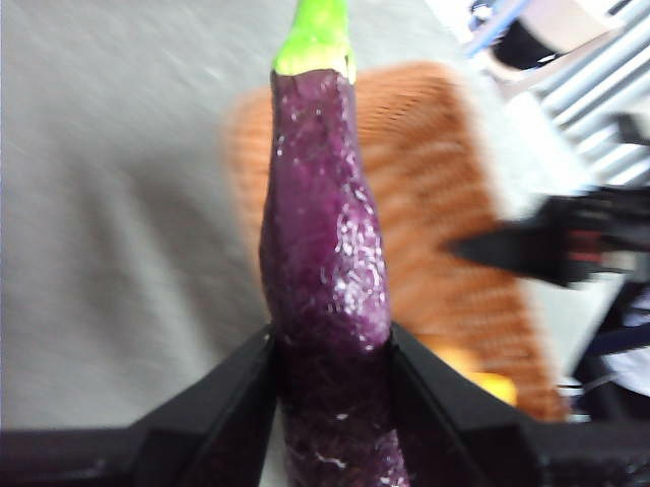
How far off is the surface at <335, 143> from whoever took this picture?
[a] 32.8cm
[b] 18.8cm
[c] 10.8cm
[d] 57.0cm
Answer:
c
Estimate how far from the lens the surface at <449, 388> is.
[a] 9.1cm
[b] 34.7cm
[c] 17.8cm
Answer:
a
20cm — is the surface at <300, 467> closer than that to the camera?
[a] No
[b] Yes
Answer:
b
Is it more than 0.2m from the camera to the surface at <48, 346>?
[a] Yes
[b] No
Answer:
a
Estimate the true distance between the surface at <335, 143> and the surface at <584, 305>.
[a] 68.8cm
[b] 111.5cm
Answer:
a
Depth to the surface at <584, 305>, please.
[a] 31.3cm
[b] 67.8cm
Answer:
b
